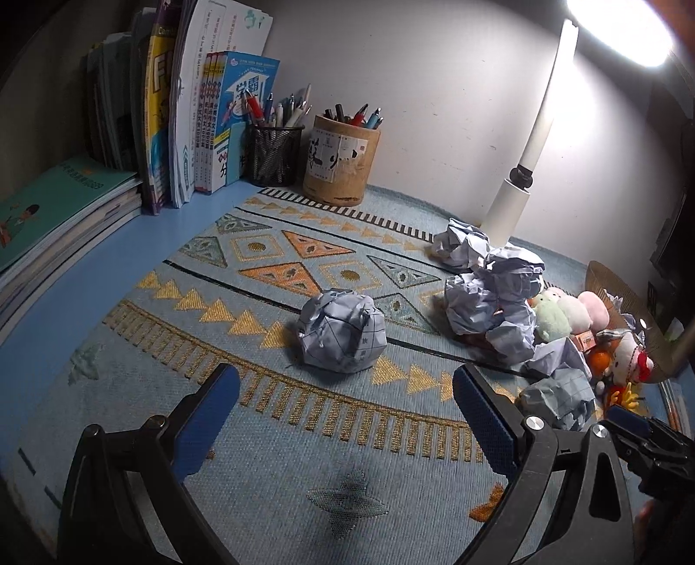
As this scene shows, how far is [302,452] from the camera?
13.0cm

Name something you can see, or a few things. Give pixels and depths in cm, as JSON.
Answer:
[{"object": "lone crumpled paper ball", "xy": [342, 331], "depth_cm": 16.4}]

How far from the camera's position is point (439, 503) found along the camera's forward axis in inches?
4.49

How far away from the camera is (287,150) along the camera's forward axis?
0.365 m

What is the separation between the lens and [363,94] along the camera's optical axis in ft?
1.104

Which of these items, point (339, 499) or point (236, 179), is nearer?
point (339, 499)

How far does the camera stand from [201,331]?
0.173 metres

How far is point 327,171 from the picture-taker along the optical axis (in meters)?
0.337

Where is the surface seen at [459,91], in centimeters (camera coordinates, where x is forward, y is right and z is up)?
(29.5, 17.6, 30.4)

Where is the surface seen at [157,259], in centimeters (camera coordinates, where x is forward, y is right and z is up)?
(21.7, -18.5, 3.1)

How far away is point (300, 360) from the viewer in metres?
0.177

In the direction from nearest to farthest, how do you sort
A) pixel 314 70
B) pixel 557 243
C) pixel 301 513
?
pixel 301 513 → pixel 314 70 → pixel 557 243

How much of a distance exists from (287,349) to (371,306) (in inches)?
2.60

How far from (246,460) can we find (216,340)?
87mm

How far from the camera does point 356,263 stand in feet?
0.908

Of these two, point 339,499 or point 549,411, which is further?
point 549,411

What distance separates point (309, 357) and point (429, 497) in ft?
0.391

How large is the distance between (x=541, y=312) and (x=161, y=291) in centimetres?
36.3
